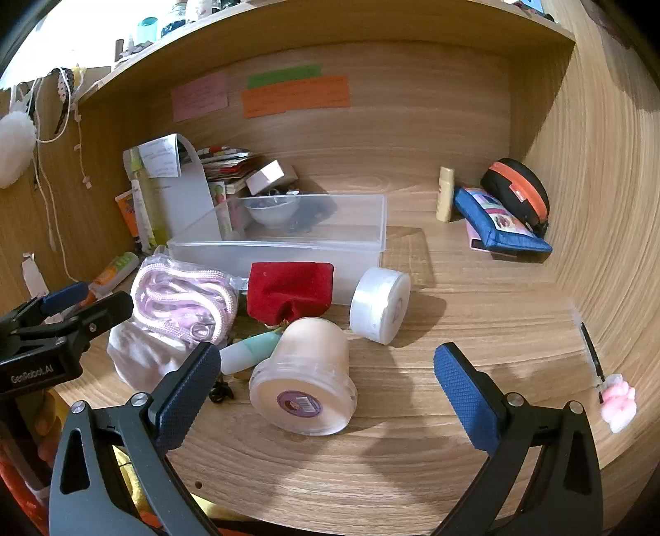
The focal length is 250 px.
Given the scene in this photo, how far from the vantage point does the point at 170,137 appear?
0.290m

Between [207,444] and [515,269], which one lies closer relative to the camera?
[207,444]

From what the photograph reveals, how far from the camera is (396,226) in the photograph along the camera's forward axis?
0.432 meters

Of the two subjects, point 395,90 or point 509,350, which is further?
point 395,90

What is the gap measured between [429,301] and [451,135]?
1.090ft

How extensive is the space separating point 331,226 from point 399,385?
26.8 cm

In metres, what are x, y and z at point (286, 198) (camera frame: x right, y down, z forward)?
(-0.061, -0.116, 0.379)

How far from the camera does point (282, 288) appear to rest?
0.718 ft

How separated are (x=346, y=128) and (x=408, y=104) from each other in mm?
126

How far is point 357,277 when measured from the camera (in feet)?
0.810

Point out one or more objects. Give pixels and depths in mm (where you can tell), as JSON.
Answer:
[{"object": "red pouch", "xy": [291, 289], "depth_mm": 221}, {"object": "clear plastic box", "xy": [289, 252]}, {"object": "pink charm", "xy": [615, 400]}, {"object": "mint-and-white tube", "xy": [248, 351], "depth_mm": 194}, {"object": "bagged pink rope", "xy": [182, 297]}, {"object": "white round case", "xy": [380, 305], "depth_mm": 192}]

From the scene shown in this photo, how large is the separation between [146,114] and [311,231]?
1.695ft

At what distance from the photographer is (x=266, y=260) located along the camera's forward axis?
0.260 metres

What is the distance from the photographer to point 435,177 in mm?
434

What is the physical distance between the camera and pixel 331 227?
0.395 m

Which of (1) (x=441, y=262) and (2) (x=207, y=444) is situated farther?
(1) (x=441, y=262)

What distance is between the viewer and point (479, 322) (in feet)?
0.751

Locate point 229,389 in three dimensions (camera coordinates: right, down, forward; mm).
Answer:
(-80, 95, 184)
